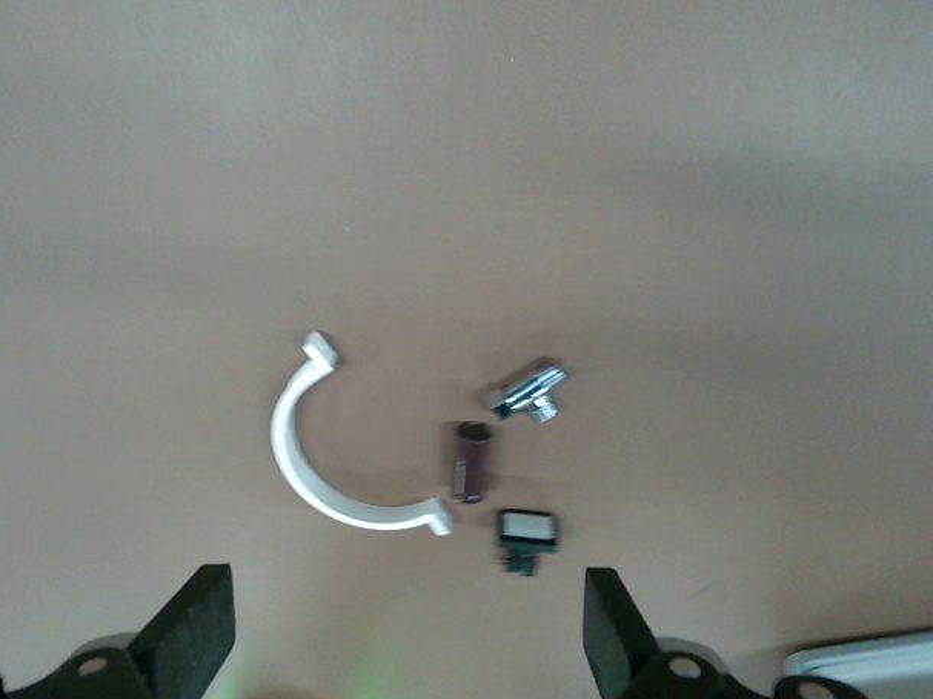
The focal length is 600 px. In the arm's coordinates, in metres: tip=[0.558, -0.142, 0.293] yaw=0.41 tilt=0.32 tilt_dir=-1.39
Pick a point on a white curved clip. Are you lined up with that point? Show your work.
White curved clip: pixel (302, 473)
Where the gripper would land: (459, 302)
Gap right in the image ≈ -0.133 m
Gap up in the image ≈ -0.146 m
Image right, in the arm's axes = (cos(yaw), sin(yaw)) = (cos(0.41), sin(0.41)) = (0.917, 0.399)
Image up, in the arm's axes = (-sin(yaw), cos(yaw)) = (-0.399, 0.917)
Move = gap right × image right + gap up × image up = -0.133 × (0.917, 0.399) + (-0.146) × (-0.399, 0.917) = (-0.064, -0.187) m
Target = tip + move = (0.558, -0.142) + (-0.064, -0.187) = (0.494, -0.329) m
Distance to move = √((-0.064)² + (-0.187)²) = 0.198 m
Lined up (within 0.02 m)? 0.198 ≥ 0.02, so no
